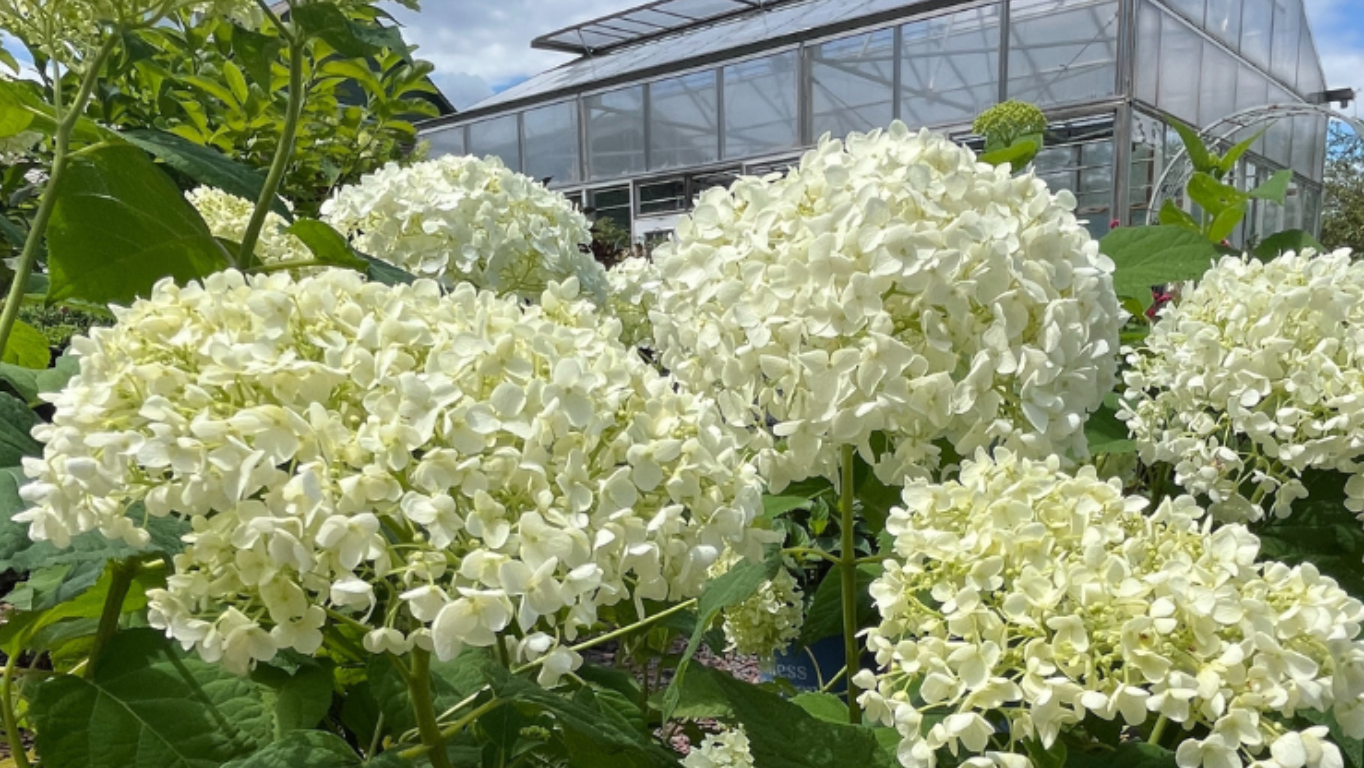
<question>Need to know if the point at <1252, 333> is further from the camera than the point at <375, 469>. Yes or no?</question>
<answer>Yes.</answer>
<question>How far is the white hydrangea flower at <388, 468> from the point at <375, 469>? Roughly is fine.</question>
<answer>Roughly 1 cm.</answer>
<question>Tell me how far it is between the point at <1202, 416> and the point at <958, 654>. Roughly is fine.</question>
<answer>Roughly 29 cm.</answer>
